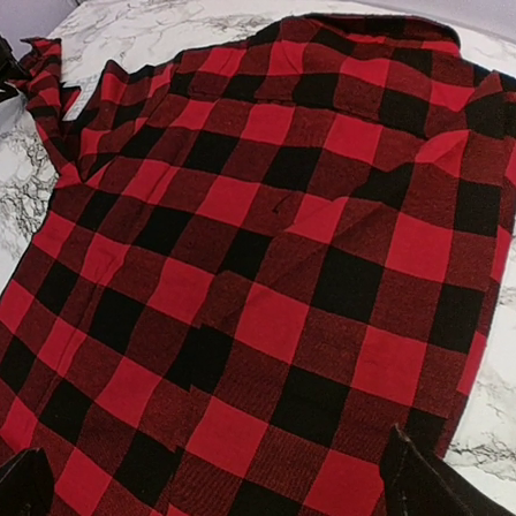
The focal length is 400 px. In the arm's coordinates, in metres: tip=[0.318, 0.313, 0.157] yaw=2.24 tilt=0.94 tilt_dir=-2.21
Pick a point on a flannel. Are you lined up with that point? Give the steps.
Flannel: pixel (253, 285)
Going straight down, the gripper lands at: (285, 457)
Error right in the image ~ -0.012 m
Error up in the image ~ 0.107 m
Image right, in the arm's axes = (cos(yaw), sin(yaw)) = (cos(2.24), sin(2.24)) = (-0.620, 0.784)
Image up, in the arm's axes = (-sin(yaw), cos(yaw)) = (-0.784, -0.620)
Move = error right * image right + error up * image up = -0.012 * (-0.620, 0.784) + 0.107 * (-0.784, -0.620) = (-0.076, -0.076) m
Target = tip + move = (0.318, 0.313) + (-0.076, -0.076) = (0.242, 0.237) m
Length of the move = sqrt((-0.076)**2 + (-0.076)**2) = 0.107 m
Lined up (within 0.02 m)? 0.107 >= 0.02, so no
